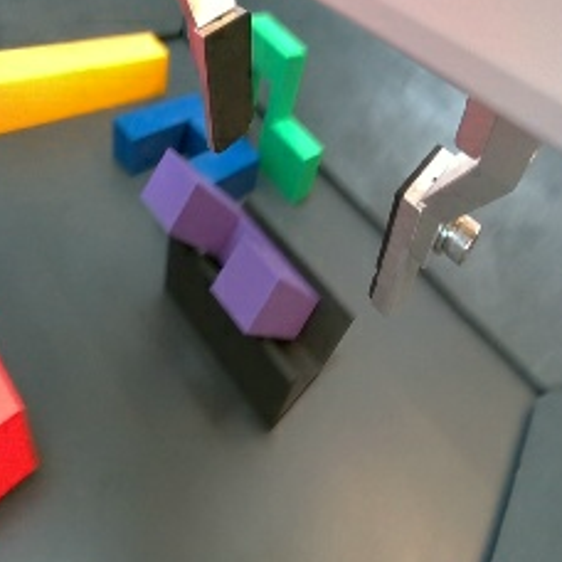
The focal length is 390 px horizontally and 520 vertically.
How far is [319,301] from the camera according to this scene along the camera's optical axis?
30.2cm

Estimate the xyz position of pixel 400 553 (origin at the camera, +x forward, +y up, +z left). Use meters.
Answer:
(0.247, -0.131, -0.077)

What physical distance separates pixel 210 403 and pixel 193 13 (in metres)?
0.184

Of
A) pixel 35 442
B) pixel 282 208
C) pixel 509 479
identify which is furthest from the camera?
pixel 282 208

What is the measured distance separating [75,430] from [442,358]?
0.984ft

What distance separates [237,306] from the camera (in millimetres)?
215

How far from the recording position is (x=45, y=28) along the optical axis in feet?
1.340

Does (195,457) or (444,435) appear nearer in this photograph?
(195,457)

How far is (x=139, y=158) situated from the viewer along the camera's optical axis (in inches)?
13.93

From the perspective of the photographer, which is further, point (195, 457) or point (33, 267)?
point (33, 267)

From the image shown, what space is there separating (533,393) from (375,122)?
0.265 metres

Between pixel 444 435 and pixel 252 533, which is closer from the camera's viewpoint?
pixel 252 533

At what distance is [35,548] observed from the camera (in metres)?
0.191

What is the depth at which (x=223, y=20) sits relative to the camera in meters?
0.143

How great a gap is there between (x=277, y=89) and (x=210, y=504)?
11.28 inches

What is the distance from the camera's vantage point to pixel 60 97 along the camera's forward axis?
359 mm

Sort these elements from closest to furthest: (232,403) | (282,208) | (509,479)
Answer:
1. (232,403)
2. (509,479)
3. (282,208)

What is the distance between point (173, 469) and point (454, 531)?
0.635 feet

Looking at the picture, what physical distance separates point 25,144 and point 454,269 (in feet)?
1.382

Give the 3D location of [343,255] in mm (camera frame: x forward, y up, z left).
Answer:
(392, 20, -63)

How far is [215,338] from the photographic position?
27.3cm

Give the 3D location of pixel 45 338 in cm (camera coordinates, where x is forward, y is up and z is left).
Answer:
(25.0, -2.9, 15.5)

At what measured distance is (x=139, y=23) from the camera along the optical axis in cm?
48.4
